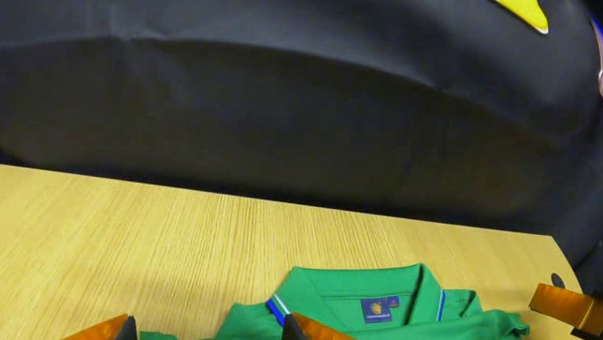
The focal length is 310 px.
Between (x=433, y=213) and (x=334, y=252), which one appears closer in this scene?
(x=334, y=252)

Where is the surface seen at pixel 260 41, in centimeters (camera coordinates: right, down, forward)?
(-3.0, -13.7, 25.7)

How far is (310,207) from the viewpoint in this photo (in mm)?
347

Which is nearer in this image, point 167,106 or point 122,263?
point 122,263

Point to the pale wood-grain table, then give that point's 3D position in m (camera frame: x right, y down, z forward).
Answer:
(66,255), at (-0.190, 0.078, 0.181)

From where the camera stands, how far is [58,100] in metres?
0.243

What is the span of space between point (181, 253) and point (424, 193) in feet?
1.026

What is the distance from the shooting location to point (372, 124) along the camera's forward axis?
1.036 ft

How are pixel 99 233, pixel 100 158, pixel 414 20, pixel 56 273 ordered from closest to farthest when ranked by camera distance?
pixel 56 273, pixel 99 233, pixel 414 20, pixel 100 158

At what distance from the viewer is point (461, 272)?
299mm

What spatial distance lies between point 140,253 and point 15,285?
11.6 centimetres

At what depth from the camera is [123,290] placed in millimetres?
178

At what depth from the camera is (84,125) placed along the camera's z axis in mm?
267

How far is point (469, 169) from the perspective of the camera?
36.9 centimetres

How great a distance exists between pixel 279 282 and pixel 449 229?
0.265 metres

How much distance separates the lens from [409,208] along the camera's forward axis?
1.287ft

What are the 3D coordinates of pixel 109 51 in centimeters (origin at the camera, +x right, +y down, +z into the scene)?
(-17.7, -14.3, 23.2)

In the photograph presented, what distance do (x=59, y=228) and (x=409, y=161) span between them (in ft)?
1.270
